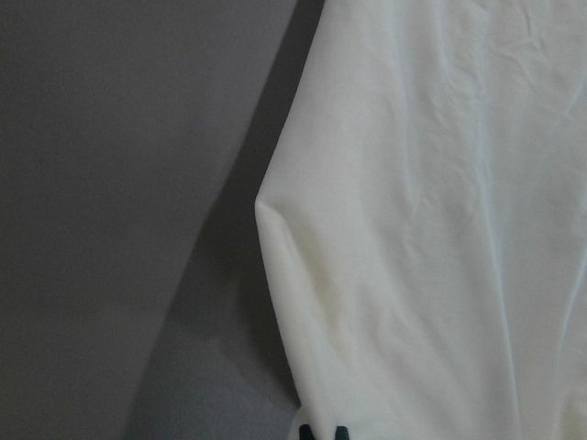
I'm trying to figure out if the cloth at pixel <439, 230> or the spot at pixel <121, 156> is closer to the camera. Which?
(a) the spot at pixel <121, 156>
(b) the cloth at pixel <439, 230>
a
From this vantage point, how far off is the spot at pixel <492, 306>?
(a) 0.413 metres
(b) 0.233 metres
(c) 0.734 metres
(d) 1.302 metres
b
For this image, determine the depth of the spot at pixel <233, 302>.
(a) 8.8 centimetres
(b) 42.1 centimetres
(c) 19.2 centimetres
c
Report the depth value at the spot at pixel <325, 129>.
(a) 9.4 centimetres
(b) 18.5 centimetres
b
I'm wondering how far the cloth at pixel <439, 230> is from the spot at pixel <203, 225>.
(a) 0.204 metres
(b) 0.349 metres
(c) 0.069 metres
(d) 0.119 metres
d
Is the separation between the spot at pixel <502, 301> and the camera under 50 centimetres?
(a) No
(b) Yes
b
